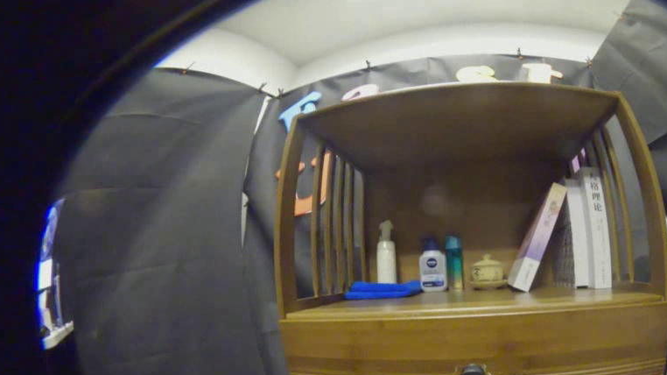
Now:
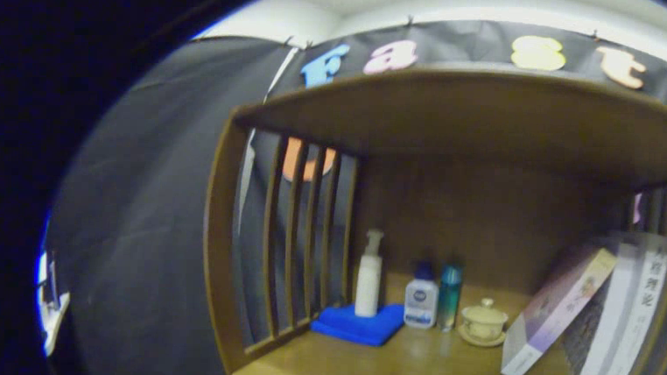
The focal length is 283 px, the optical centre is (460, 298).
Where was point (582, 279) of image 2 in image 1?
[547, 204]
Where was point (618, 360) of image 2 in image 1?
[598, 257]
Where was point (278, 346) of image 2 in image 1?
[322, 304]
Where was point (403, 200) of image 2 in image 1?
[403, 197]
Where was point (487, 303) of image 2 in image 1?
[487, 257]
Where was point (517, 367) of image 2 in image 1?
[524, 278]
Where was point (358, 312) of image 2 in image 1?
[382, 281]
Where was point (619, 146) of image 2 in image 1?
[542, 121]
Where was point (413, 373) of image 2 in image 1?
[446, 298]
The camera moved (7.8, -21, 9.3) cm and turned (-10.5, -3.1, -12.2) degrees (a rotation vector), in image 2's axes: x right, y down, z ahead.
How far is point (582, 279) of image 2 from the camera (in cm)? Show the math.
Same point in image 1: (547, 204)
Lens distortion: too large to triangulate
Estimated depth ≈ 33.1 cm
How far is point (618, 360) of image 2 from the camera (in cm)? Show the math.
Same point in image 1: (598, 257)
Lens distortion: too large to triangulate
Estimated depth ≈ 34.1 cm
